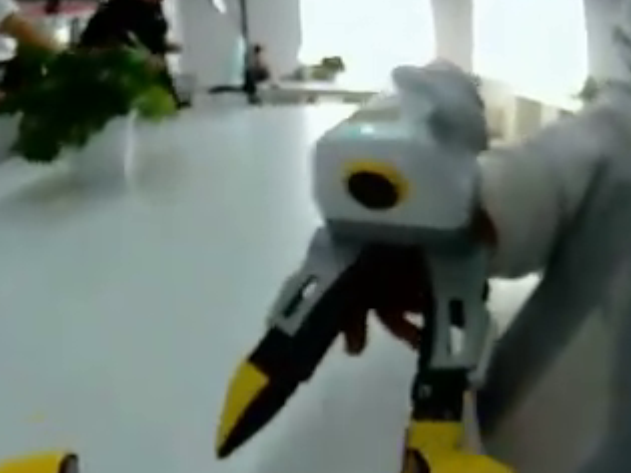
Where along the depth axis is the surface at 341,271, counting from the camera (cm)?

Roughly 21.5 centimeters.

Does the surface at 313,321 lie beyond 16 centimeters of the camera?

Yes.

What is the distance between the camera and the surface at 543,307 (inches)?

Roughly 10.3 inches.

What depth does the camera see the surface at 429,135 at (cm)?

Close to 16.9 centimeters.

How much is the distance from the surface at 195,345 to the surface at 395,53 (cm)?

About 491.8 centimeters apart.

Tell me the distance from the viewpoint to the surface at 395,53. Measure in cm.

The camera is 458.0 centimeters from the surface at 395,53.

